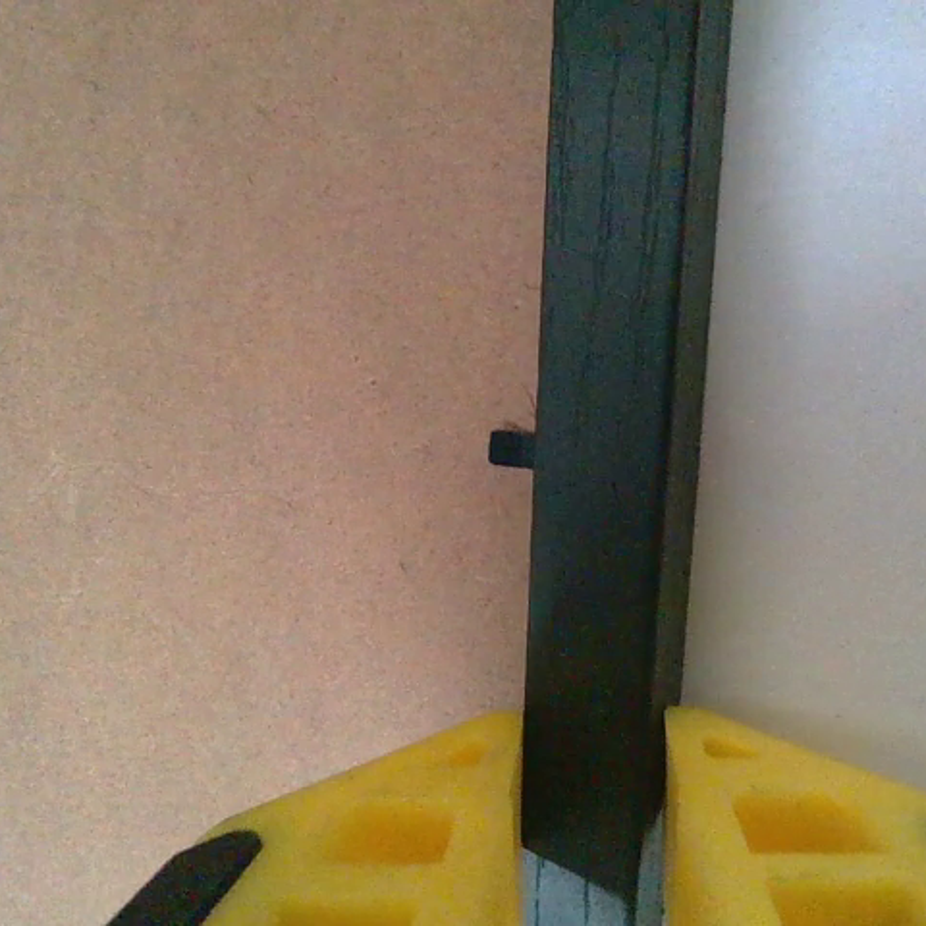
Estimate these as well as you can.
How far in front of the end effector tip, along its axis, is the brown board at pixel (232, 386)?
=> 4.3 cm
Before grasping the brown board at pixel (232, 386), what lateral and vertical alignment move is needed?
=> 5.6 cm left, 3.1 cm up
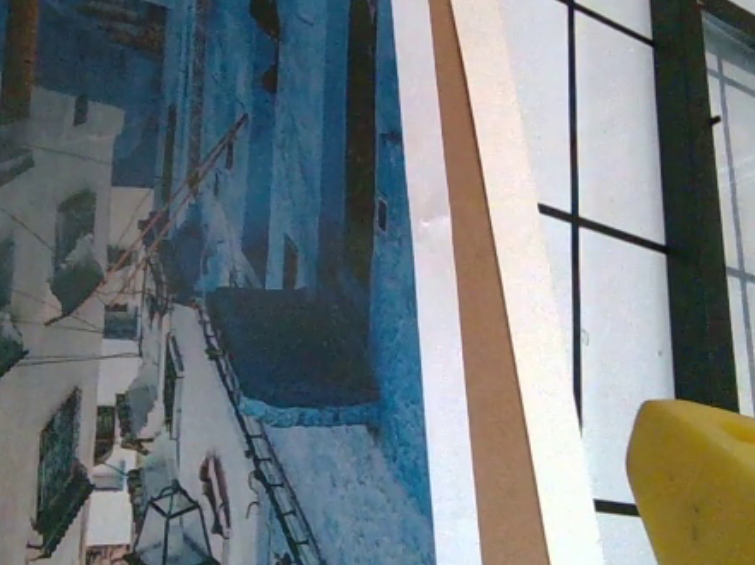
How far in front of the end effector tip, along its axis, is the brown backing board at pixel (469, 216)?
=> 13.6 cm
